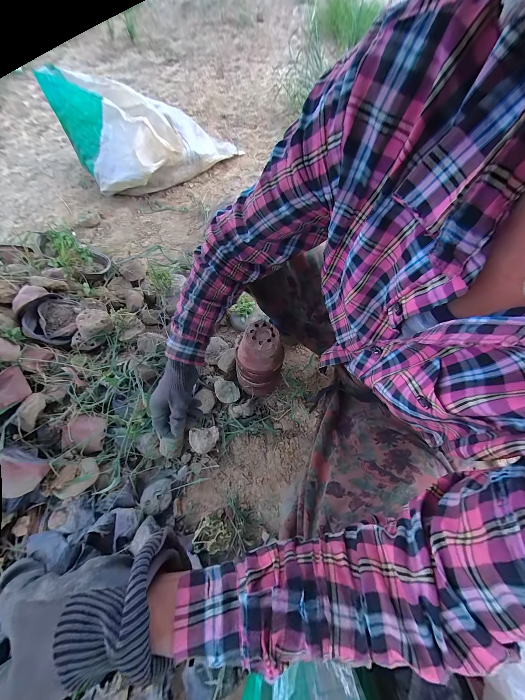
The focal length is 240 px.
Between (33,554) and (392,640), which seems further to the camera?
(33,554)

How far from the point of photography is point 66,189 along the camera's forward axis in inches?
43.20

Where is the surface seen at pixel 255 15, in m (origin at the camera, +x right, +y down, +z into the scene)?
(-0.040, -1.774, 1.262)

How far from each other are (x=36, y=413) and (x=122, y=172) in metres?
0.863

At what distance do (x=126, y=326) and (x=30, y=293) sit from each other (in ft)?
0.708

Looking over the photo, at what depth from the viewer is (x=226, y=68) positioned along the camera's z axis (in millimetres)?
1205

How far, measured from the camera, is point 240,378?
58.1 centimetres

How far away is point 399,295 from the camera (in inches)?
8.40

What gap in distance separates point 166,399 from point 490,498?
1.183ft

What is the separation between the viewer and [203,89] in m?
1.184

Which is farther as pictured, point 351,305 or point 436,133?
point 351,305

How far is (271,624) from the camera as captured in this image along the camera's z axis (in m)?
0.148

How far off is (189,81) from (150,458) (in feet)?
5.789

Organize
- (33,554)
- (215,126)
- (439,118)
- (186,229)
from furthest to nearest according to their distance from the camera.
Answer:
(215,126)
(186,229)
(33,554)
(439,118)

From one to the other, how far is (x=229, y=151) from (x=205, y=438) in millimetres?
1201

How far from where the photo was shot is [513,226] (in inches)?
5.63

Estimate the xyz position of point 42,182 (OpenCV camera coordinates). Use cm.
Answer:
(-105.4, -80.4, 114.3)

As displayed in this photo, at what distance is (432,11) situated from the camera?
0.414ft

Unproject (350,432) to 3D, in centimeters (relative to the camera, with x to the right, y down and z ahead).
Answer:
(13.3, 12.5, 36.2)

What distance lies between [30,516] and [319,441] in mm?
546

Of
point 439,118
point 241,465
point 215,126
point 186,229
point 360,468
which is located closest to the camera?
point 439,118

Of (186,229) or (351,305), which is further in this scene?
(186,229)

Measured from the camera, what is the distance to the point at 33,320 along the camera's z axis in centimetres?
58.0
